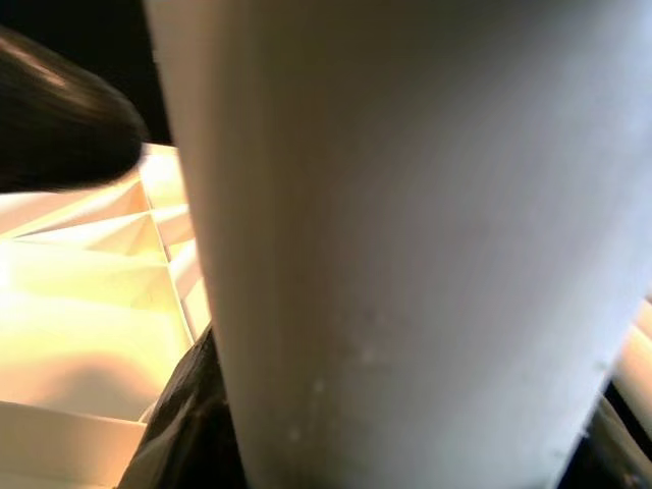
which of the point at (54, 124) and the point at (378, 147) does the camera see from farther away the point at (54, 124)
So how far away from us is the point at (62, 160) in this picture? 7.2cm
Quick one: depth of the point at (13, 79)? 6.2cm
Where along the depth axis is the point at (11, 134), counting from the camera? 6.7cm
